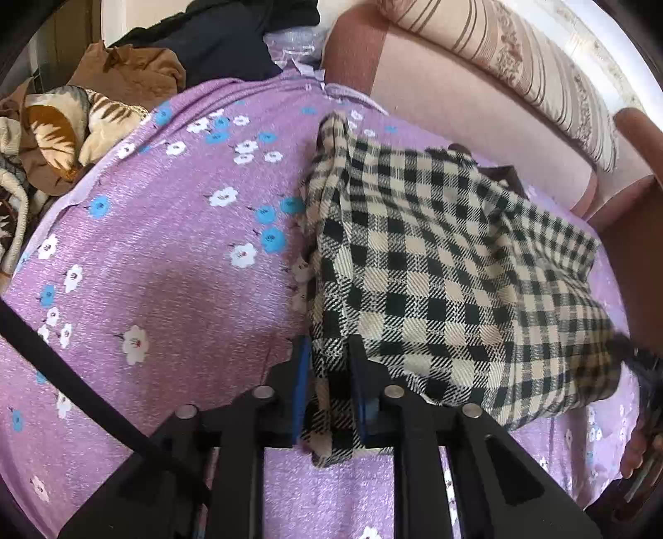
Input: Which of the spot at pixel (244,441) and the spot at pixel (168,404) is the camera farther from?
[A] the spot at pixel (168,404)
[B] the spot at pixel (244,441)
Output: A
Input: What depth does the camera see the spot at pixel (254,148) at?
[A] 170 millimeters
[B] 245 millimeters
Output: B
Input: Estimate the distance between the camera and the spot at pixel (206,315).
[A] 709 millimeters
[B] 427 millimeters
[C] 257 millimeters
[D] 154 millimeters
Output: D
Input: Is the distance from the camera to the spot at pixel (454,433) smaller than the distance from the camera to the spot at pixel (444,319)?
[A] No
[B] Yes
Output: B
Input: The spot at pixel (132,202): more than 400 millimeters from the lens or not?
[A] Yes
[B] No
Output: B
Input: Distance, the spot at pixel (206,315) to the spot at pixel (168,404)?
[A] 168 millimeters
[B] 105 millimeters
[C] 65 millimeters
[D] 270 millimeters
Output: C
